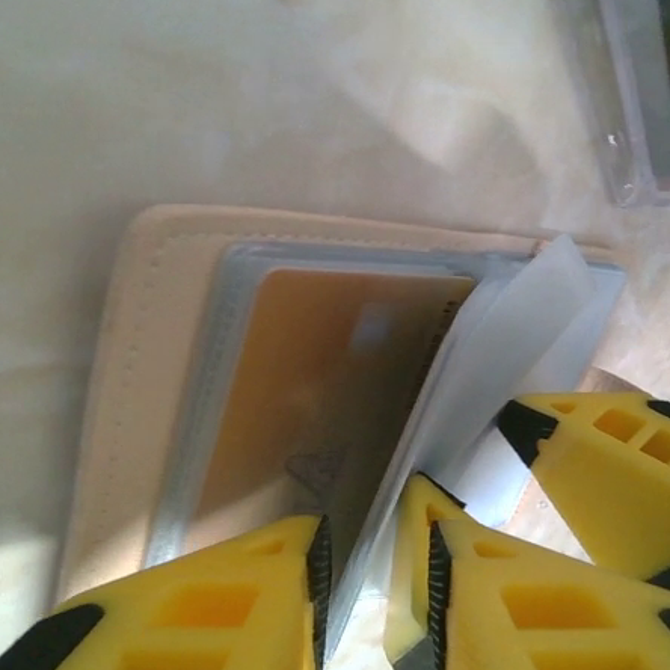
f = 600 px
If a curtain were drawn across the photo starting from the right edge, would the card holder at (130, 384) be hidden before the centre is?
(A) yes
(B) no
B
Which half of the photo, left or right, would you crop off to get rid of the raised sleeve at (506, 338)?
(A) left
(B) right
B
